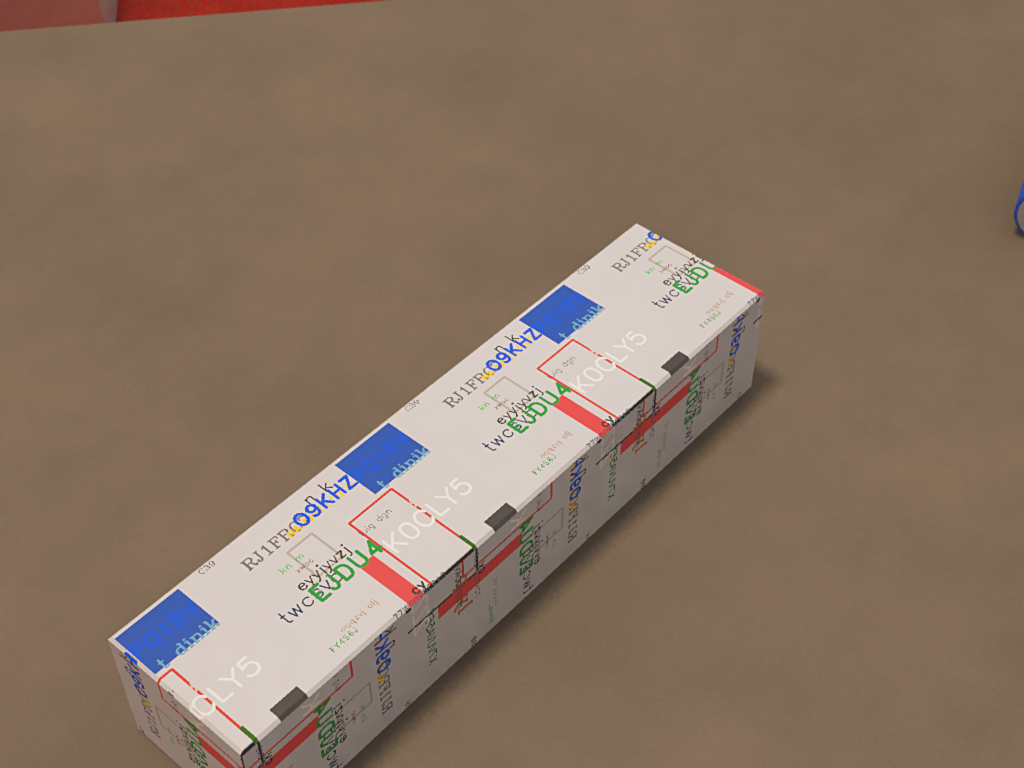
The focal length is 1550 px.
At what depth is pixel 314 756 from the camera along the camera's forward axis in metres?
0.344

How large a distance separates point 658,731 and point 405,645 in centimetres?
6.4

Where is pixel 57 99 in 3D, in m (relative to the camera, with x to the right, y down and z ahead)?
(-0.159, -0.100, 0.542)

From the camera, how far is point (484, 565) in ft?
1.192

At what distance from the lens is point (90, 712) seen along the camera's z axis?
1.210 ft

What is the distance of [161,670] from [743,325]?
0.584 ft

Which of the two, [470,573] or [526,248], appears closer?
[470,573]

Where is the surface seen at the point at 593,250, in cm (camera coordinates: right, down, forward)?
(2.6, -4.2, 48.4)

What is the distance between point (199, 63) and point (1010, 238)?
287 millimetres

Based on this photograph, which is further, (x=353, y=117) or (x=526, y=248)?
(x=353, y=117)

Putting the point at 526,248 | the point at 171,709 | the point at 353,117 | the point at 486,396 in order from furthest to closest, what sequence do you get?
the point at 353,117 > the point at 526,248 > the point at 486,396 > the point at 171,709

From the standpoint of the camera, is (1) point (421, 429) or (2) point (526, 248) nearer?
(1) point (421, 429)

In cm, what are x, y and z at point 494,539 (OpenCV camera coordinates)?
(-0.4, 3.6, 36.1)

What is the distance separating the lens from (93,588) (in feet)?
1.294

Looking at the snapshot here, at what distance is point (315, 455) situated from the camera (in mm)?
425

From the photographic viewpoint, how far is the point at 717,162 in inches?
20.26

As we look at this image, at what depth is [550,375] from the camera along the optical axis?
393 millimetres

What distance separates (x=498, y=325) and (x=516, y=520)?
10.8 cm

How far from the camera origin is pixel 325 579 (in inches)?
13.73

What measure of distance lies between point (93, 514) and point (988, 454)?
0.243 m

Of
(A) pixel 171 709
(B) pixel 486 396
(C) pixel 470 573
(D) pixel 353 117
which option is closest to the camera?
(A) pixel 171 709

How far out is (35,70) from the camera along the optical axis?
0.554 metres

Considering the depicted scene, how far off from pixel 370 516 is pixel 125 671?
6.5 cm
